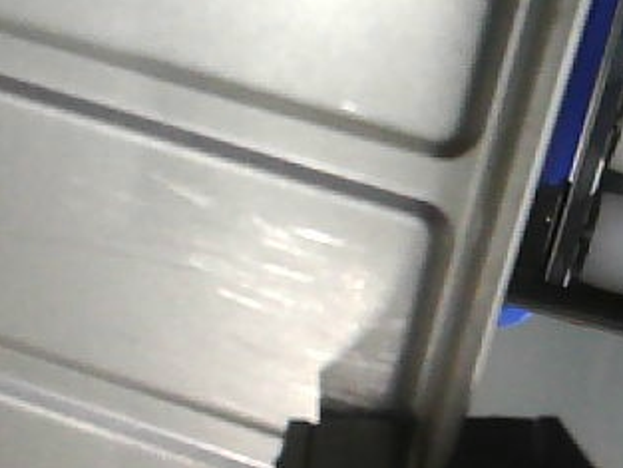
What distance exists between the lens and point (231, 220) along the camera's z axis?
5.03 inches

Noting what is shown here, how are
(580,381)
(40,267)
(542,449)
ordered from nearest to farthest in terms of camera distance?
(542,449) → (40,267) → (580,381)

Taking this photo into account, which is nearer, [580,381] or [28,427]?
[28,427]

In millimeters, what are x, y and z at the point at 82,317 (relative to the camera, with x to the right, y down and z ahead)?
(-31, 11, 138)

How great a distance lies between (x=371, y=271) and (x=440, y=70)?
1.04 inches

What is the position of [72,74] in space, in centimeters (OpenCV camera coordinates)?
(-3.0, -2.0, 12.8)

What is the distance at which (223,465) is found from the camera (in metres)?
0.138

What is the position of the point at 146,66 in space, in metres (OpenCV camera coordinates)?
(-0.020, -0.021, 0.125)

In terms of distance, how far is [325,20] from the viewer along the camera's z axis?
118mm

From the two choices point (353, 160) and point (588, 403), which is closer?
point (353, 160)

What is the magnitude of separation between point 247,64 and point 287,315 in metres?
0.032

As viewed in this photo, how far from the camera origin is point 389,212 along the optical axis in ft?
0.396

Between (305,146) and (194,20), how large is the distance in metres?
0.020

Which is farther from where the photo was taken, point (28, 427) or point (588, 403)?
point (588, 403)

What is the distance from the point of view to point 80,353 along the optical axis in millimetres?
140

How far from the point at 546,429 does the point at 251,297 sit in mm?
43

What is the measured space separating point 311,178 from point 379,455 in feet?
0.119

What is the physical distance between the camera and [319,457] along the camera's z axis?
0.343 ft

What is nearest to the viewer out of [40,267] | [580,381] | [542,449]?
[542,449]

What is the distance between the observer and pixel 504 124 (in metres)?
0.114

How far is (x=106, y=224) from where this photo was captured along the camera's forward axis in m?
0.133

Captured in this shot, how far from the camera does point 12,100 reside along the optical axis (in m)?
0.132
